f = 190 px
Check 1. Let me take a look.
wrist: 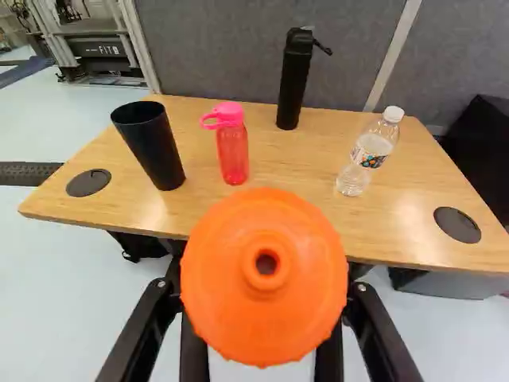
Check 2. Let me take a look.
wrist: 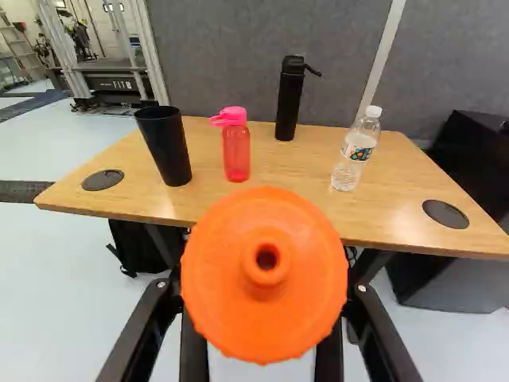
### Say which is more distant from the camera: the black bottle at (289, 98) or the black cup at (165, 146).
Farther: the black bottle

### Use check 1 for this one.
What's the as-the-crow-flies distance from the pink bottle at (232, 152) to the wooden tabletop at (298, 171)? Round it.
Best guess: 7 in.

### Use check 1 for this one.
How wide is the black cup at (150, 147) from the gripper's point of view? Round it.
3 in, roughly.

